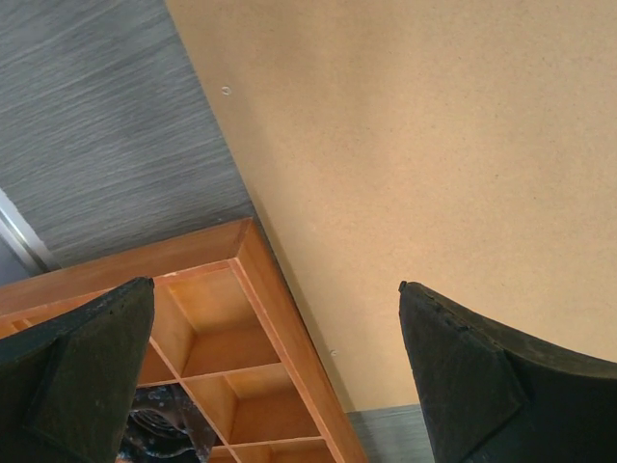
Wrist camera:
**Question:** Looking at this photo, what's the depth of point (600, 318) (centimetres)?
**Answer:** 29.9cm

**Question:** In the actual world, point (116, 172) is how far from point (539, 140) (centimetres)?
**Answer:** 25.7cm

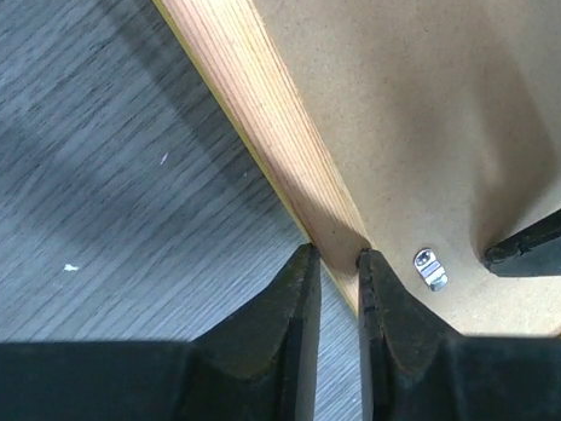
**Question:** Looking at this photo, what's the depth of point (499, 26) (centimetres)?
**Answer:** 13.6cm

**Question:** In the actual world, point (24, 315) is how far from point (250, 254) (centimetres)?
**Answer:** 6.0cm

